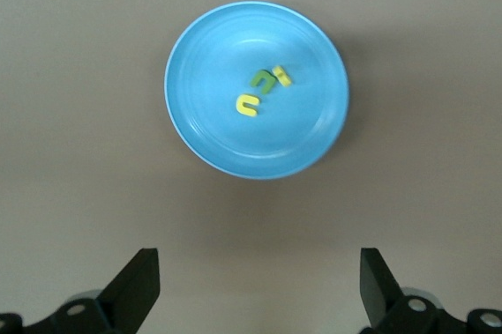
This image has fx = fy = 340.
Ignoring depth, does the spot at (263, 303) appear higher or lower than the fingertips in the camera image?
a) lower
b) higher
a)
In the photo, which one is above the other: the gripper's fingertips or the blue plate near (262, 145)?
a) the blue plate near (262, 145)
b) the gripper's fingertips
a)
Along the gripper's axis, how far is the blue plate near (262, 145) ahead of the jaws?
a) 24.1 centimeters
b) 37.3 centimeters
a)
